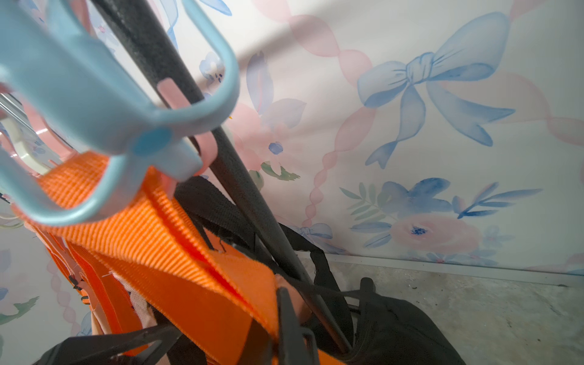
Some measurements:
Tell me the distance between the surface at (204, 281) and the surface at (490, 277).
A: 55.0 cm
B: 97.6 cm
A

Measure the surface at (390, 222) to the surface at (509, 34), straight line.
A: 46.4 cm
B: 102.8 cm
C: 31.2 cm
D: 69.1 cm
C

The surface at (421, 175) is how far from the camera?
A: 66.6 cm
B: 8.5 cm
C: 33.6 cm
D: 16.9 cm
C

please estimate depth for the surface at (204, 281)
A: 7.4 cm
B: 4.2 cm
A

Find the distance between the surface at (500, 248) and the surface at (421, 175).
A: 40.5 cm
B: 21.8 cm
B

Along the camera's depth axis, how much farther is the surface at (500, 248) than the surface at (509, 34)?
A: 29.4 cm
B: 17.2 cm
B

